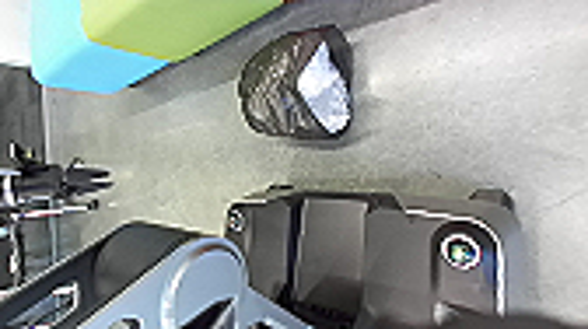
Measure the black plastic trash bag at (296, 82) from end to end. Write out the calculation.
Actual span ≈ 32.5 cm
Edges: (239, 82), (348, 82)
Span in the image = 348 - 239 = 109 px
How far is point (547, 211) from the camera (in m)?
0.671
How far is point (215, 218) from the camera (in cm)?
136.0
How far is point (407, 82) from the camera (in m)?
0.838
